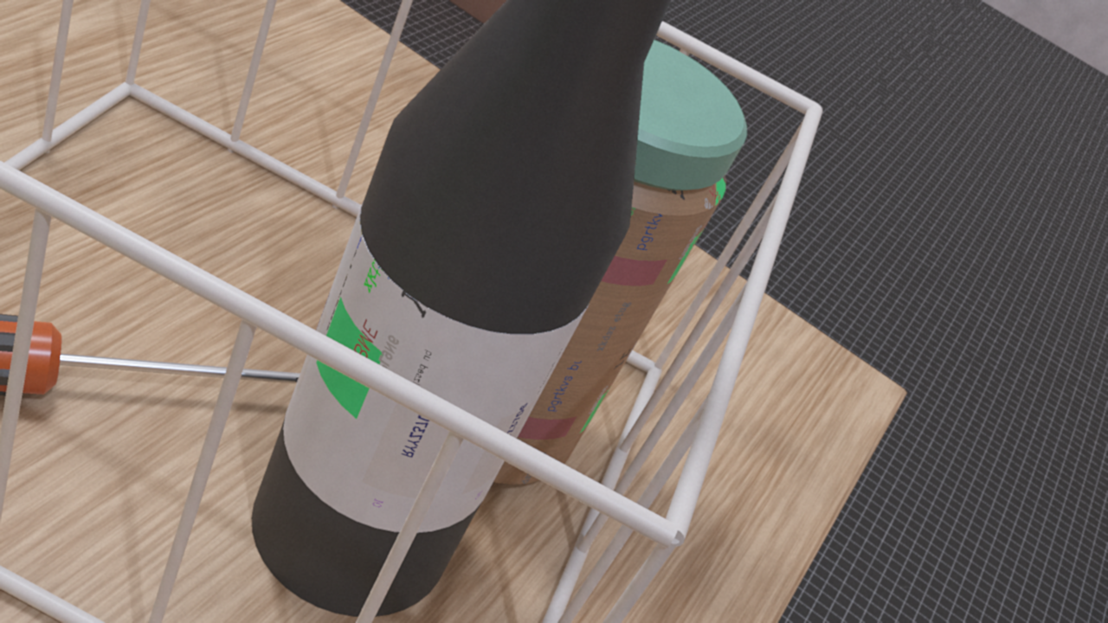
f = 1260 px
### i need the depth for the spot at pixel 718,388
(A) 5.2 in
(B) 23.0 in
(C) 48.5 in
(D) 10.9 in
D

### i need the depth for the spot at pixel 988,501
(A) 65.5 in
(B) 31.4 in
(C) 7.2 in
(D) 15.0 in
A

### i need the depth for the spot at pixel 334,570
(A) 93.0 in
(B) 13.4 in
(C) 48.8 in
(D) 25.6 in
B

### i need the depth for the spot at pixel 21,205
(A) 16.6 in
(B) 65.6 in
(C) 33.0 in
A

### i need the depth for the spot at pixel 536,561
(A) 32.6 in
(B) 15.5 in
(C) 22.5 in
(D) 47.2 in
B

